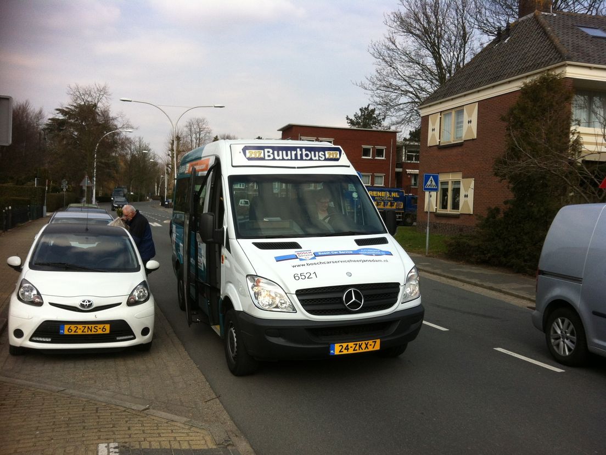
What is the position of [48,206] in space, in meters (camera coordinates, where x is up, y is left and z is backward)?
(1.72, 20.72, -44.84)

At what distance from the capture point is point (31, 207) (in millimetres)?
33344

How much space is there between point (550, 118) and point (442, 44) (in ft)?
67.9

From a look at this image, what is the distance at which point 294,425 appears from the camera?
15.1ft

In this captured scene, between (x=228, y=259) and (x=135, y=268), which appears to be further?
(x=135, y=268)

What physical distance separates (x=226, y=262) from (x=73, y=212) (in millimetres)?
7963

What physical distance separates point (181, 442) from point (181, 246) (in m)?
5.11

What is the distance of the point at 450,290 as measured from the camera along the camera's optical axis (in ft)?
40.7

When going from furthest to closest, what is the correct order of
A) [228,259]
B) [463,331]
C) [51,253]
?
[463,331]
[51,253]
[228,259]

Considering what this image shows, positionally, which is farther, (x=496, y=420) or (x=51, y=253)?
(x=51, y=253)

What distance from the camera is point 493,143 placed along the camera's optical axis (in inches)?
917

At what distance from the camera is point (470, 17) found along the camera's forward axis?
33.4 m

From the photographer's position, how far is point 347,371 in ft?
19.9

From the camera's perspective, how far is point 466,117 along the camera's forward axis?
25.0 m

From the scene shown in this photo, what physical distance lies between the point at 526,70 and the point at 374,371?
1922 centimetres

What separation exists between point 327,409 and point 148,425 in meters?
1.57

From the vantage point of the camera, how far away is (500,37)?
1062 inches

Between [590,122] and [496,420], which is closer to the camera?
[496,420]

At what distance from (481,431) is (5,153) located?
2856 centimetres

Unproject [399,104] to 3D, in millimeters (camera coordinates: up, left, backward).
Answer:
(7815, -6137, -35156)

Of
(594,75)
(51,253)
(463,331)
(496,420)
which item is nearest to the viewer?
(496,420)

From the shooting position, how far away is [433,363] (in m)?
6.45

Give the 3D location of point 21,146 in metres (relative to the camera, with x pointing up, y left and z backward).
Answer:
(4.86, 17.00, -33.34)
